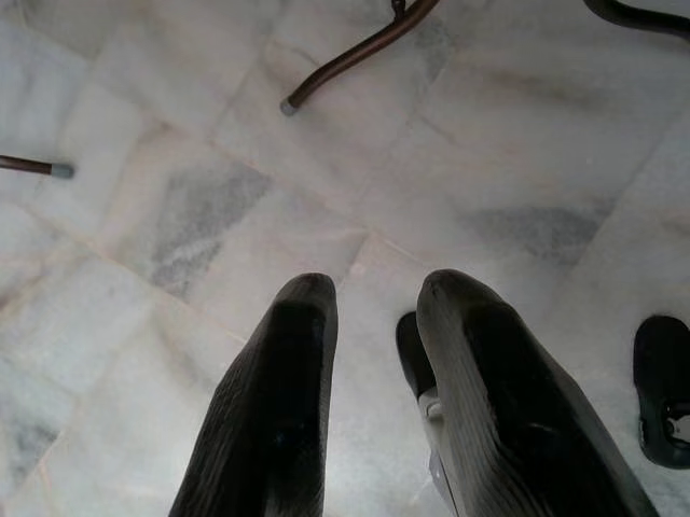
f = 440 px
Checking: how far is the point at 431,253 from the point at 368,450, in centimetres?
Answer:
Around 30.5 centimetres, point to point.
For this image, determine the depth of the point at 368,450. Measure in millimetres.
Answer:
Depth: 642 millimetres.
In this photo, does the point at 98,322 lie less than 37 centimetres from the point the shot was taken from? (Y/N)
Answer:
N
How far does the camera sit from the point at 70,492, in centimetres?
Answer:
Depth: 72.0 centimetres.
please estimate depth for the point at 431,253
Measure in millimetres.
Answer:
About 653 millimetres.
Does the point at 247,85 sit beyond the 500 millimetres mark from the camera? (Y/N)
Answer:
Y
